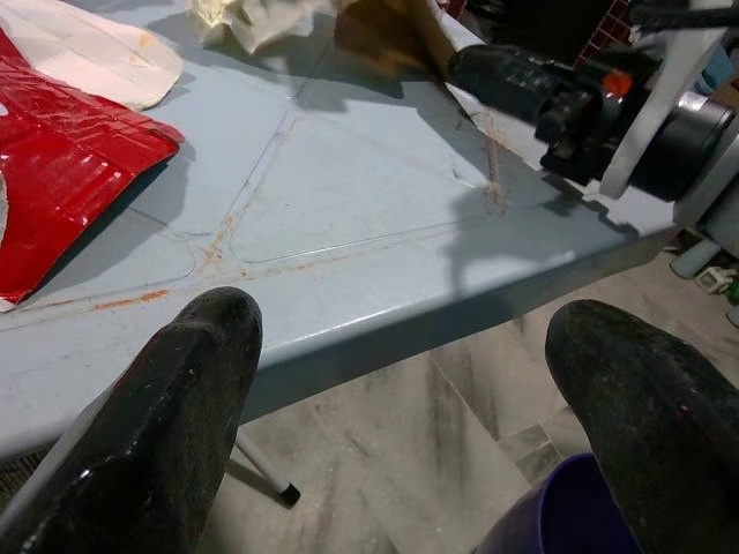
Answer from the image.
Depth of the spot at pixel x=373, y=267 from the viewer (inches)? A rough figure will do. Answer in JSON.
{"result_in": 7}
Quick check: how far is the spot at pixel x=597, y=65 from the spot at pixel x=559, y=323 (inches)? A rough figure will do. Answer in JSON.
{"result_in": 7}
How far is the spot at pixel x=373, y=267 located from the spot at pixel x=20, y=414 (inches)? A rough figure will do. Answer in JSON.
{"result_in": 4}
Could you check which is nearer to the camera, the spot at pixel x=559, y=323 or the spot at pixel x=597, y=65? Answer in JSON.
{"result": "spot at pixel x=559, y=323"}
Depth check: is the spot at pixel x=550, y=438 in front of the spot at pixel x=38, y=395 from the camera's point of view? Answer in JSON.
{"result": false}
please estimate depth for the spot at pixel x=382, y=262
Report lengths in inches. A rough figure will do. Answer in JSON.
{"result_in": 7}
Please report the distance between the lens and the spot at pixel x=20, y=414. Report lengths in inches. A rough figure will do. Answer in JSON.
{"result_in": 4}
